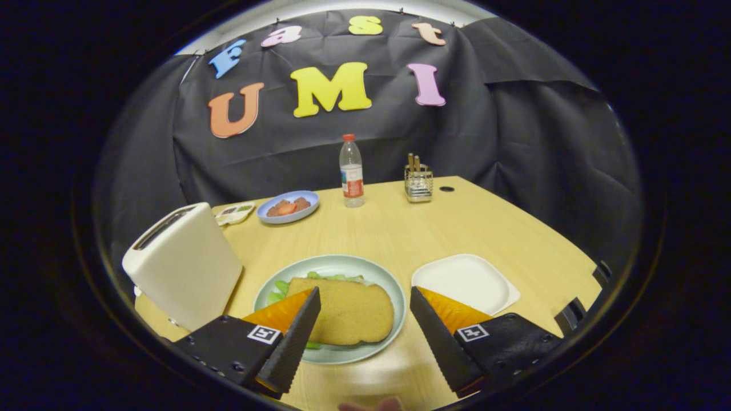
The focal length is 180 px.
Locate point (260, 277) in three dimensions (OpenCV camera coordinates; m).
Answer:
(-0.207, 0.147, 0.274)

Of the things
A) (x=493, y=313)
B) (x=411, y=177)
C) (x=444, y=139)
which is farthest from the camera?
(x=444, y=139)

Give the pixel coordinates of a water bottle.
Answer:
[352,171]

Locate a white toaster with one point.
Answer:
[183,262]

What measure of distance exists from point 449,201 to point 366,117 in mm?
554

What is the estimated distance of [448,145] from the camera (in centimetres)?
85.1

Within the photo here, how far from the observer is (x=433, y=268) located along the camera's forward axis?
271 mm

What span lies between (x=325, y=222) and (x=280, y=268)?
0.655ft

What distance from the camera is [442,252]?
31.8cm

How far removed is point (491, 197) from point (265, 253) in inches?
28.02

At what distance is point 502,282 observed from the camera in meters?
0.202

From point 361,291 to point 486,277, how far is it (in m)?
0.196

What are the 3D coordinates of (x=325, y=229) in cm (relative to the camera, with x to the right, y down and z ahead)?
(-11.3, 5.7, 44.3)

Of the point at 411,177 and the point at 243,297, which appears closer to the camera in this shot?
the point at 243,297

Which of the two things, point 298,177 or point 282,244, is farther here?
point 298,177

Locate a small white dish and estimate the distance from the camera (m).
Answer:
(235, 213), 0.549 m

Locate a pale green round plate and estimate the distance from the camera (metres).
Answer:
(394, 285), 0.224 metres

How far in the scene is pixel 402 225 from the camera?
1.418 feet

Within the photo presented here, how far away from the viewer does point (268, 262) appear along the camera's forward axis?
319 millimetres

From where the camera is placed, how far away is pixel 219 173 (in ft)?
2.145

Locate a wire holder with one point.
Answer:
[418,181]

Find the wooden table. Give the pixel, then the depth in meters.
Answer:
(491,228), 0.369 meters

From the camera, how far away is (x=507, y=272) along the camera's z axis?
0.761 feet
